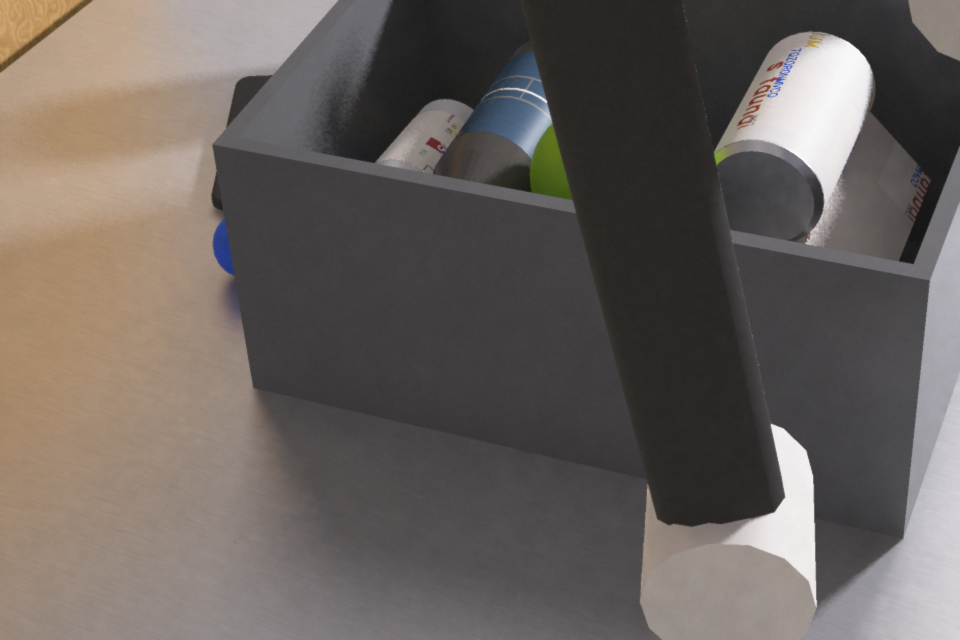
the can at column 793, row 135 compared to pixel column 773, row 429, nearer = Pixel column 773, row 429.
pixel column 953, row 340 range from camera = 109.0 cm.
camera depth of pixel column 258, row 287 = 112.4 cm.
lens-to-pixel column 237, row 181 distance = 108.1 cm.
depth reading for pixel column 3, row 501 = 111.5 cm.
